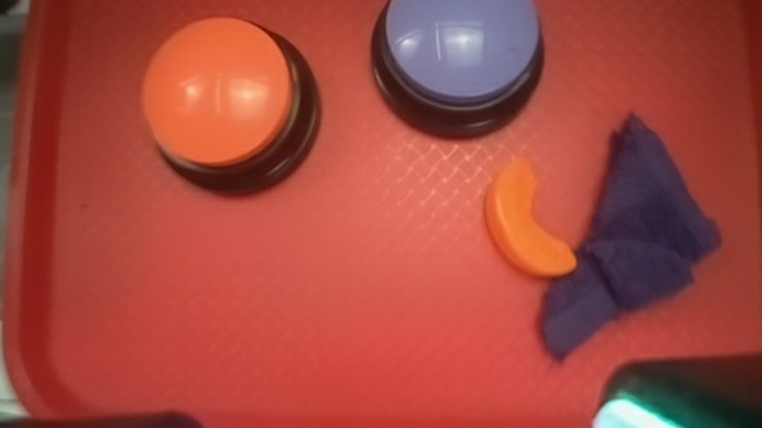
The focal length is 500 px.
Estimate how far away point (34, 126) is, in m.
0.251
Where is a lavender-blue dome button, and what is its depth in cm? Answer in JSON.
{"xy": [457, 35], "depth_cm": 22.4}
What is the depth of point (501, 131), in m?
0.257
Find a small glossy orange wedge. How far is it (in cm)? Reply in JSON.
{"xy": [525, 222], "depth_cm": 23.9}
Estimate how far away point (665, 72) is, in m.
0.261
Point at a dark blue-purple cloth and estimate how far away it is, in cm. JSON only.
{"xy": [629, 243], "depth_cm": 23.2}
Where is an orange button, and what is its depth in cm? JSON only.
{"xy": [223, 97], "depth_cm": 22.3}
